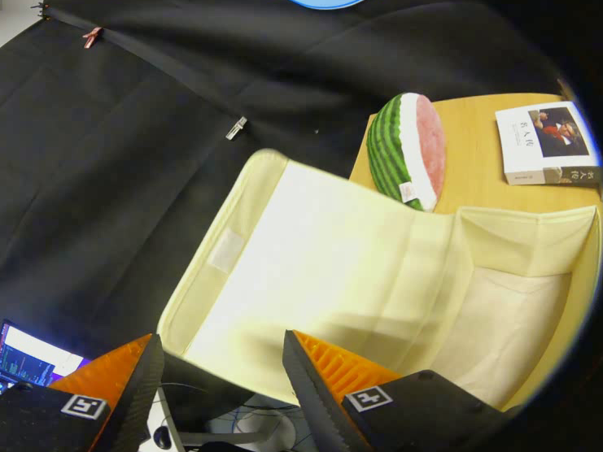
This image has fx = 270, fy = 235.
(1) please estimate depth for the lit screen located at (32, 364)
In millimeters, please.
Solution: 405 millimeters
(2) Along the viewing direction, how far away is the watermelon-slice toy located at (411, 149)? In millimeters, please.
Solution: 452 millimeters
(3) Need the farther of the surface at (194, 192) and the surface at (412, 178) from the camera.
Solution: the surface at (194, 192)
